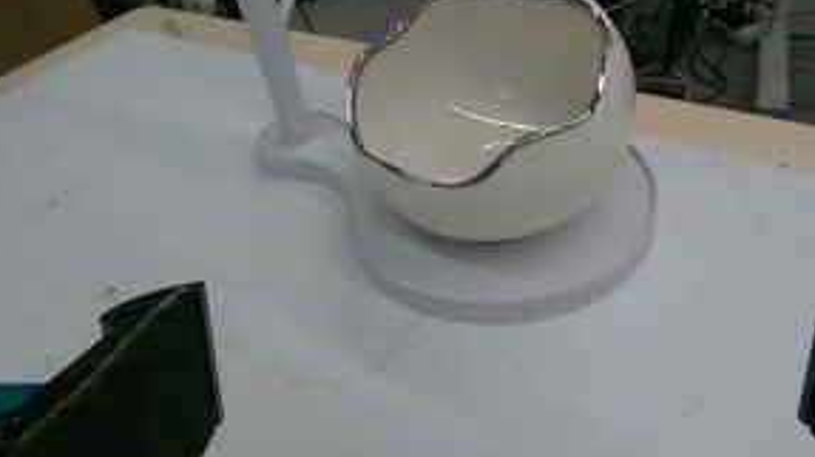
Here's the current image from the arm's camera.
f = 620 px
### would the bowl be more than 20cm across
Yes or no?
No

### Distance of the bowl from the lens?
Around 33.4cm

